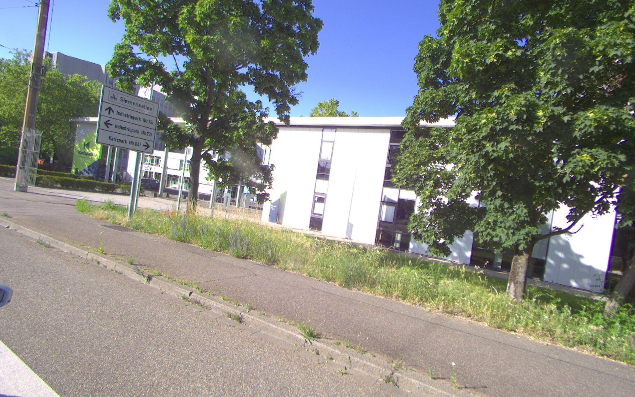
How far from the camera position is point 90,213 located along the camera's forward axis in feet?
40.9

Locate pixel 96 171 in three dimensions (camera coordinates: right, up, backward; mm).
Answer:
(-30556, 4748, -44773)

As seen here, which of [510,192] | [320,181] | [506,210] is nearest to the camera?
[510,192]

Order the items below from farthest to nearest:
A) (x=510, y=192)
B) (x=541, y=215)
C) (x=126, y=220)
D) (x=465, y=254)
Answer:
(x=465, y=254), (x=126, y=220), (x=541, y=215), (x=510, y=192)

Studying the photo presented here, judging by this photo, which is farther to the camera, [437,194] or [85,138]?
[85,138]

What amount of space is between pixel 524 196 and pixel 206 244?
24.0 feet

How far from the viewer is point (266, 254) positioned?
25.9ft

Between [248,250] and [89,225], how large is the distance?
5521mm

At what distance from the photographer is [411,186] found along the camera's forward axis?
355 inches

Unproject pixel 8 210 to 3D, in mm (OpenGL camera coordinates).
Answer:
(-10293, -113, -10808)

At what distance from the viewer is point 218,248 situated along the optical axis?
827 centimetres

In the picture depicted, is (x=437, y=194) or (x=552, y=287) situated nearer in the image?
(x=437, y=194)

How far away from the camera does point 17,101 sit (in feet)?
137

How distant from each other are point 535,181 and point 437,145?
14.3 feet

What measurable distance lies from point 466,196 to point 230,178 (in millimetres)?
12363

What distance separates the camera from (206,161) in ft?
48.1

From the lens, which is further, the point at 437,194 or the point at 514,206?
the point at 437,194

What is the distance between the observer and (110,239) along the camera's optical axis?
8.01m

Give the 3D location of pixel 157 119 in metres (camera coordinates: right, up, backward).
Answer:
(-5.85, 3.05, -11.85)

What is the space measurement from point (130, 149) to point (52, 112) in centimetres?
4945

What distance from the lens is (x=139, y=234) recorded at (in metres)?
9.48

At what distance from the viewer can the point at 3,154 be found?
37897mm

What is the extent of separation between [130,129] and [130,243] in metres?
5.12
